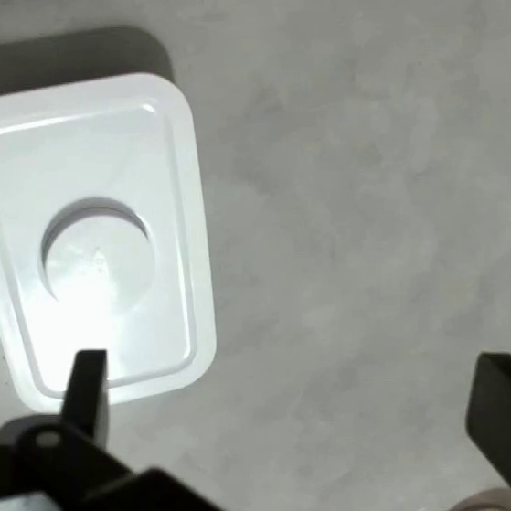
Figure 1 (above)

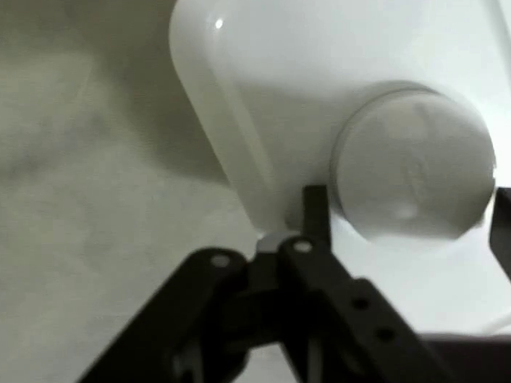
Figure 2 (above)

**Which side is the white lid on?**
Right

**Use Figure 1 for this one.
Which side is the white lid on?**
Left

